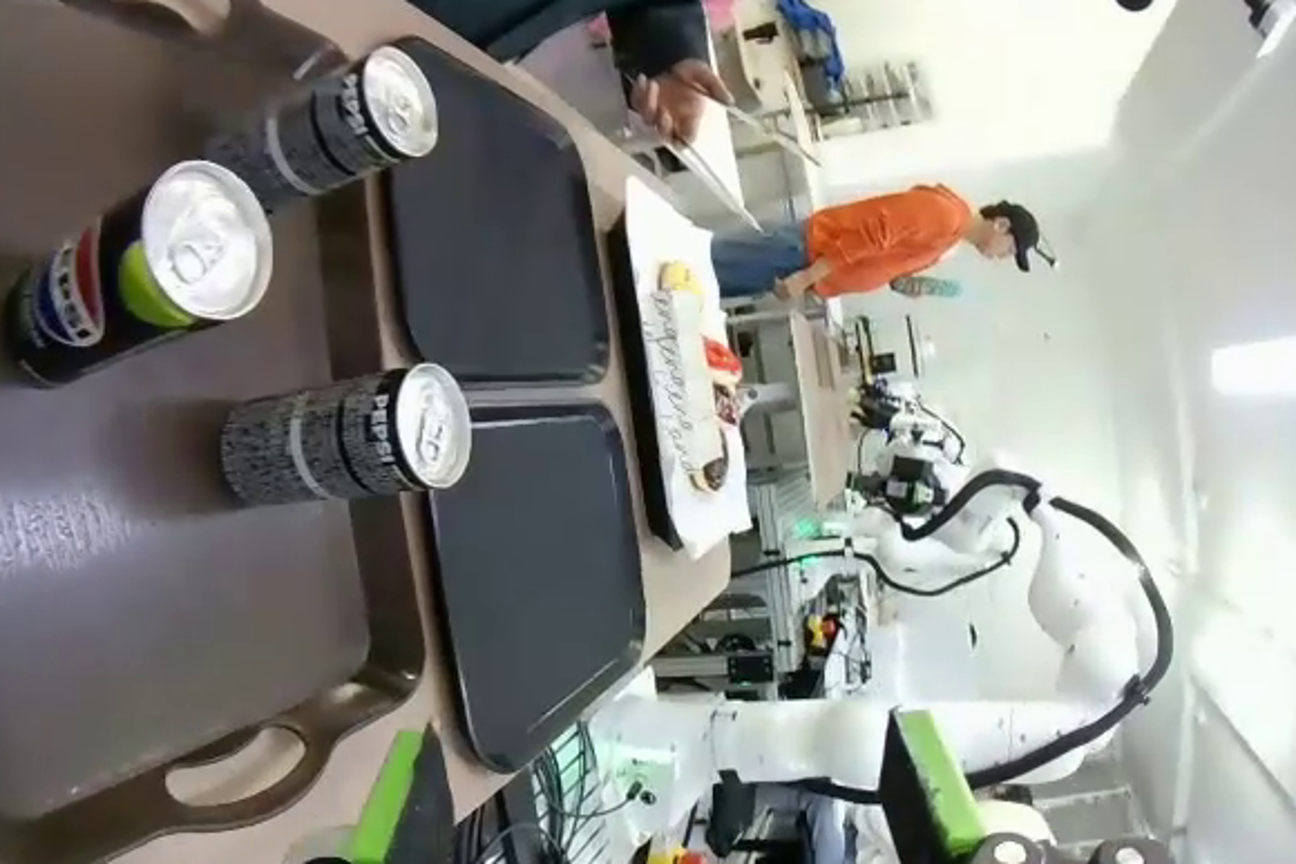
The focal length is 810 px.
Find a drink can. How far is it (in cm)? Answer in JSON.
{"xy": [389, 432], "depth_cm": 30.5}
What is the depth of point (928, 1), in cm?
444.4
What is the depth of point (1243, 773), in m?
2.96
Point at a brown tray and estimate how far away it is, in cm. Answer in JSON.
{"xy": [121, 621], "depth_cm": 29.1}
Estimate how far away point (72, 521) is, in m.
0.27
